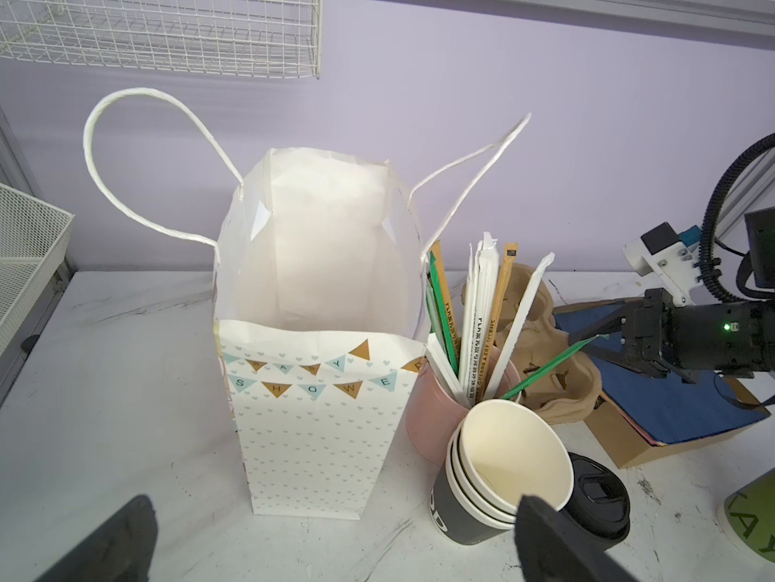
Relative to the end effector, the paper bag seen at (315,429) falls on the left.
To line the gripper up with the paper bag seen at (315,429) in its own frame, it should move 19 mm left and 91 mm down.
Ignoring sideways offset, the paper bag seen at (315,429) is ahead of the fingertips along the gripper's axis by 125 mm.
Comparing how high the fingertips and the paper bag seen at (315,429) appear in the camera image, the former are lower.
